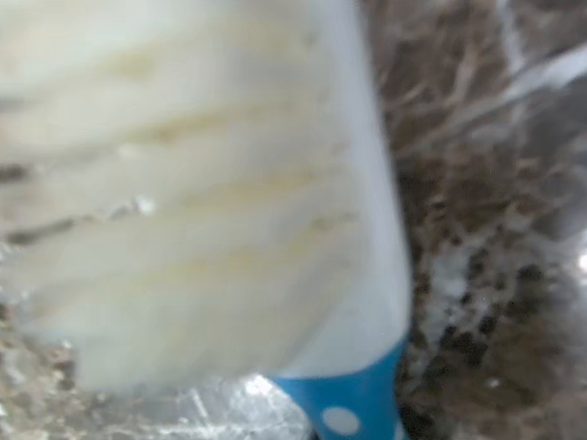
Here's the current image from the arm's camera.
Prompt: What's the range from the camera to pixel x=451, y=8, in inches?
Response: That's 2.3 inches.

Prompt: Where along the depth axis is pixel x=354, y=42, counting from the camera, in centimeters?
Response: Looks like 6.4 centimeters.

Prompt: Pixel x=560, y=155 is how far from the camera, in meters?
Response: 0.059 meters or so.

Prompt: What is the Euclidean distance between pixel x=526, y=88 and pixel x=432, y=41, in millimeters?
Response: Close to 15 millimeters.

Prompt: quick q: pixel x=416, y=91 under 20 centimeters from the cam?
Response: Yes

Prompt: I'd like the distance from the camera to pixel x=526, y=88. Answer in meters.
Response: Roughly 0.059 meters from the viewpoint.

